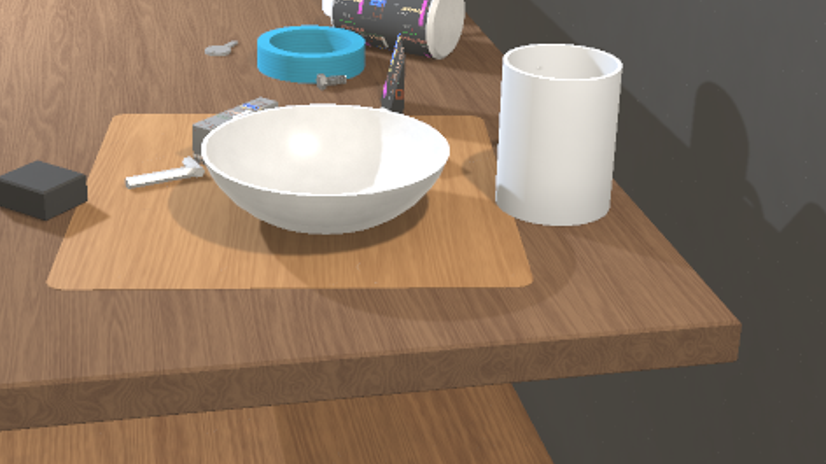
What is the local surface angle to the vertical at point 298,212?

32 deg

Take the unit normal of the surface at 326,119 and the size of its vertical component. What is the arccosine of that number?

65 deg

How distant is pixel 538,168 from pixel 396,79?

21.7 cm

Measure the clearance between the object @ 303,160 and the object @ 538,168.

3.8 cm

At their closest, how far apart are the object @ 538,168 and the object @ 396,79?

10.9 cm

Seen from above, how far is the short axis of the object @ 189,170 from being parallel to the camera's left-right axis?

58 deg

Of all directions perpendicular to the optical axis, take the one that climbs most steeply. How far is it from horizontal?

65 deg

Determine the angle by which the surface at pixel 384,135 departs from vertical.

31 deg

